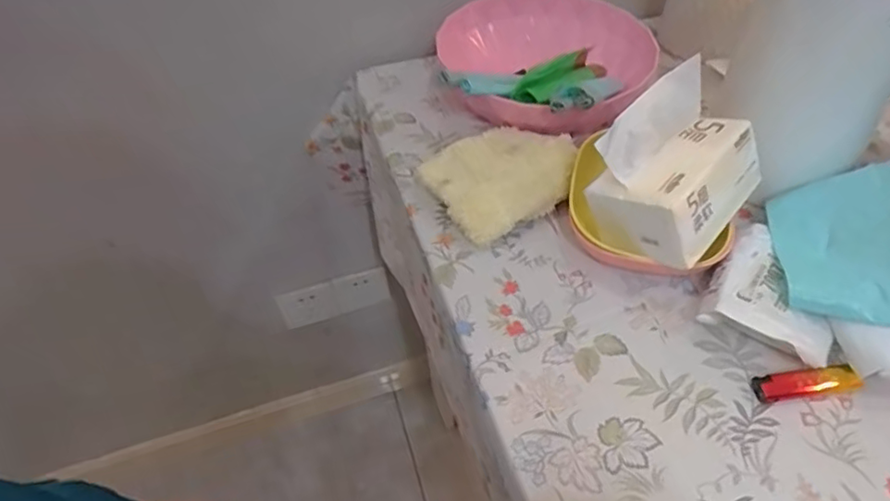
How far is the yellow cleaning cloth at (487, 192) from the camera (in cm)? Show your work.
Opposite edges: (444, 207), (572, 139)
Physical size ≈ 13.4 cm
Size in the image = √((572 - 444)² + (207 - 139)²) = 145 px
Focal length ≈ 610 px
Distance = focal length · physical size / size in the image = 610 · 13.4 / 145 = 56.4 cm
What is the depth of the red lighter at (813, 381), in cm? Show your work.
Opposite edges: (752, 391), (859, 375)
Physical size ≈ 8.0 cm
Size in the image = √((859 - 752)² + (391 - 375)²) = 108 px
Distance = focal length · physical size / size in the image = 610 · 8.0 / 108 = 45.2 cm
